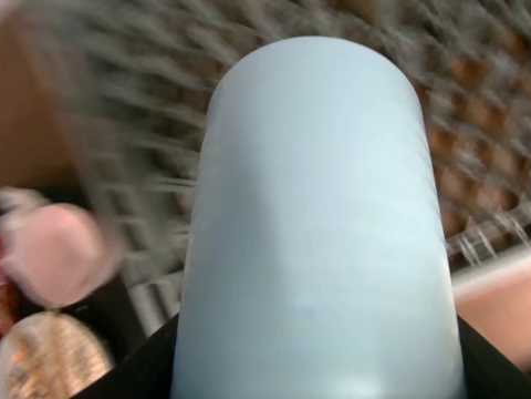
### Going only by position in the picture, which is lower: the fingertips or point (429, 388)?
point (429, 388)

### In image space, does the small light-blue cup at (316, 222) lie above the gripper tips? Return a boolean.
true

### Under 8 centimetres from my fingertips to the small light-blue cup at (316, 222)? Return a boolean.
true

